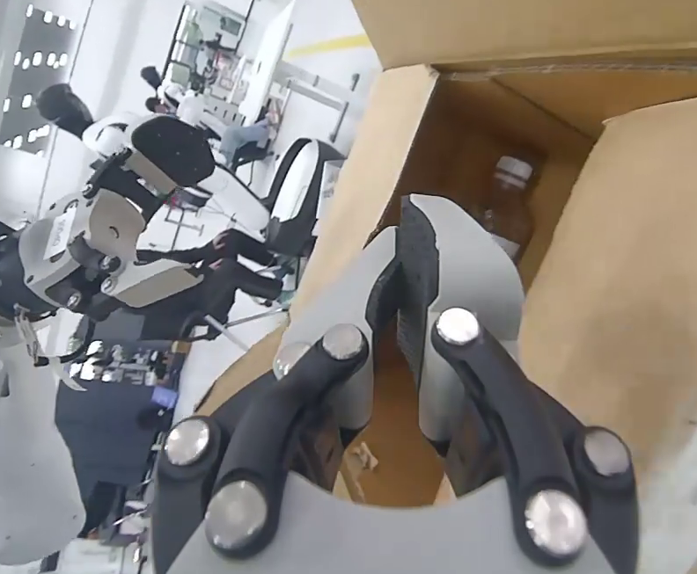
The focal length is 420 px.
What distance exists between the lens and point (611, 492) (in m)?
0.063

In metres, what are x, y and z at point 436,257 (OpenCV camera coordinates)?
(0.019, -0.006, 0.095)

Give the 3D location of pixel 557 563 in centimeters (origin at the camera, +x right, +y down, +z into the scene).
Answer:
(2.7, 3.7, 5.5)

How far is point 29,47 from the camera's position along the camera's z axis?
564.7 cm

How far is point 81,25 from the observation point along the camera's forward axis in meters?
5.709

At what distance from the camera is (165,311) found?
2.432m

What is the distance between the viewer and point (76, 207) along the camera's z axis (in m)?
0.288

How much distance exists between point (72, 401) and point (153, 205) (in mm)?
5643

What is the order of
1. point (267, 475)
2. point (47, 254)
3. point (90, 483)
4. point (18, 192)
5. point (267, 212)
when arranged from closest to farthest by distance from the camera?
point (267, 475) < point (47, 254) < point (267, 212) < point (90, 483) < point (18, 192)

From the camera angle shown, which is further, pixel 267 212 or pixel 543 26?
pixel 267 212

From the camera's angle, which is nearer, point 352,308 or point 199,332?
point 352,308

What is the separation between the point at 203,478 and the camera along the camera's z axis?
0.070 meters

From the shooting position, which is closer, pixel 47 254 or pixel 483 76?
pixel 483 76

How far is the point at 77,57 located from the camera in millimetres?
5829

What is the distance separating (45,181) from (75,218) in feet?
25.702

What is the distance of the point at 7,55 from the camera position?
557.7cm

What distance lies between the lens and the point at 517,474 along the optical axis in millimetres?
64

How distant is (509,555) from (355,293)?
6.0 centimetres

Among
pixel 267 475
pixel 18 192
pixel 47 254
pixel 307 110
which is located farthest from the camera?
pixel 18 192

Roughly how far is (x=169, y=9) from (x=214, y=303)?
5.672 meters

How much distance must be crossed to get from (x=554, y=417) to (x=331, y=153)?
2268mm

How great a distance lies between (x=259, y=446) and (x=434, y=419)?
3.9 cm

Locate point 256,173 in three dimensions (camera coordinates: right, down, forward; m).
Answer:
(-0.960, -1.147, 4.333)
